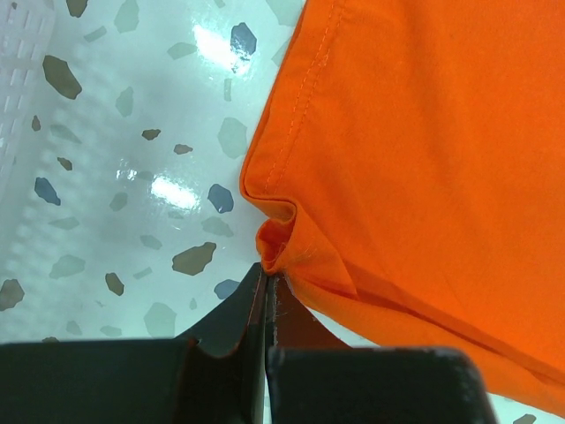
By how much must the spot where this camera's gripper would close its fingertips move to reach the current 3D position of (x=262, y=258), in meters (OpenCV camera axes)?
(-0.003, -0.005, 0.002)

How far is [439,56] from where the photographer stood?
166mm

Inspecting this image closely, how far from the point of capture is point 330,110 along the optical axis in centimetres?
16.9

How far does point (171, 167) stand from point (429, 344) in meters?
0.175

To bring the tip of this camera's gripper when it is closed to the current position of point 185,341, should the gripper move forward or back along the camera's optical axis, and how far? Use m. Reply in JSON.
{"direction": "back", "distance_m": 0.112}

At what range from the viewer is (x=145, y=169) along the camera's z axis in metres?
0.171

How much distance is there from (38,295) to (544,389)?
30.6 cm

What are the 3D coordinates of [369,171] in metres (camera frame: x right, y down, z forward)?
(0.042, -0.022, 0.177)

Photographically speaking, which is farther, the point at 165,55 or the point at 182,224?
the point at 182,224

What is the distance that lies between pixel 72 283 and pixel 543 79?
0.268 meters

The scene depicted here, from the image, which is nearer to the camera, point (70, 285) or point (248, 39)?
point (248, 39)

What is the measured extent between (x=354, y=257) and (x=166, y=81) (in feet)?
0.425

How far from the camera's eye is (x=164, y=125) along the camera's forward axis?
16.7 centimetres

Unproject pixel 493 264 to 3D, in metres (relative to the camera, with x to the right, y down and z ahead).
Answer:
(0.118, 0.029, 0.196)

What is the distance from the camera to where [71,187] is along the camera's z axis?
0.561ft

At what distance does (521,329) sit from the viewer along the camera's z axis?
0.207 metres

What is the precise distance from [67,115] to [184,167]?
59mm

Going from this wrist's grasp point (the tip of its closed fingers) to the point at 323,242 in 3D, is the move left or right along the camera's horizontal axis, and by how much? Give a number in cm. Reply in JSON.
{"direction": "right", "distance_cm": 2.6}

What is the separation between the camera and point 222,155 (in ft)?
0.566

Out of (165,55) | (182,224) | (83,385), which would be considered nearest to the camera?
(83,385)

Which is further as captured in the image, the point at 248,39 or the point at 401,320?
the point at 401,320

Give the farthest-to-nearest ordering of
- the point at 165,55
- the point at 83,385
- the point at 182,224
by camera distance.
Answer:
1. the point at 182,224
2. the point at 165,55
3. the point at 83,385

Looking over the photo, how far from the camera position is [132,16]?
0.506 ft

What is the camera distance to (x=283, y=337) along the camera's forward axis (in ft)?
0.244

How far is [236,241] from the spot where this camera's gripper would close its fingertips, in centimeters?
4.2

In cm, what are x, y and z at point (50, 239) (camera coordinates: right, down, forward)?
(-12.3, 1.3, 17.7)

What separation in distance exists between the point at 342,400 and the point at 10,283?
0.707ft
